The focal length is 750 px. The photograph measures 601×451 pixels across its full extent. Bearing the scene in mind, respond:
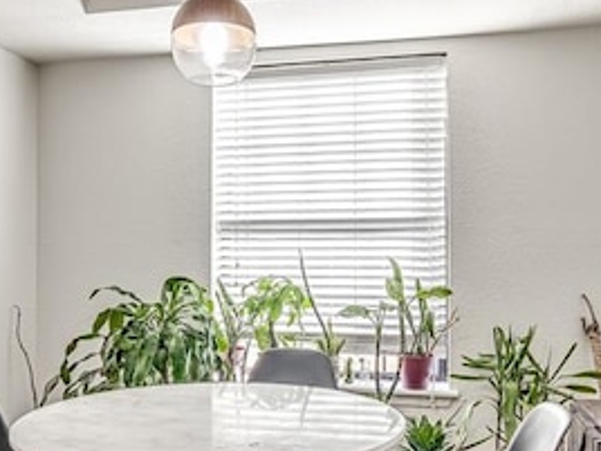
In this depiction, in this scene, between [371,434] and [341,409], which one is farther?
[341,409]

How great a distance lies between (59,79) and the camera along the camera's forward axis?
4.05m

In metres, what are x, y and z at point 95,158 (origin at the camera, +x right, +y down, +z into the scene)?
(-1.09, -0.35, 3.99)

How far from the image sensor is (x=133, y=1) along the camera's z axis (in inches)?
125

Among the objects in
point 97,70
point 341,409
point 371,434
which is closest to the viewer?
point 371,434

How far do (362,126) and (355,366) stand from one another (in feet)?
3.86

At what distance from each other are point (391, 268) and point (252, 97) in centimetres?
112

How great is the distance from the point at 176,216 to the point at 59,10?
1166 mm

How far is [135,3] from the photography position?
3.17m

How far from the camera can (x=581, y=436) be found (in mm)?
2618

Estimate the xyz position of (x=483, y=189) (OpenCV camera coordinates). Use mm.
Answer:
(848, -161, 3557)

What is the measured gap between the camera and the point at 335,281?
3.74 metres

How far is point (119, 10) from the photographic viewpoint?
319cm

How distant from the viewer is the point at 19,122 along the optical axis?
3.88 metres

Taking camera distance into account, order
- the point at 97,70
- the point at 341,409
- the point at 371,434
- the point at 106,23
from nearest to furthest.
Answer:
the point at 371,434
the point at 341,409
the point at 106,23
the point at 97,70

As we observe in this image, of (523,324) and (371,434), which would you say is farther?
(523,324)

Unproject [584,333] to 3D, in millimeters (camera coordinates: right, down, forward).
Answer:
(1281, 493, 3435)

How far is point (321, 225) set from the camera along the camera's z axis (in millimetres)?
3771

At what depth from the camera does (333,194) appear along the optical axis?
376 centimetres

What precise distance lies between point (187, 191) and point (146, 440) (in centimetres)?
224

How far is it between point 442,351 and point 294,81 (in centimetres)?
152

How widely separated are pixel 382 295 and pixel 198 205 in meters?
1.04
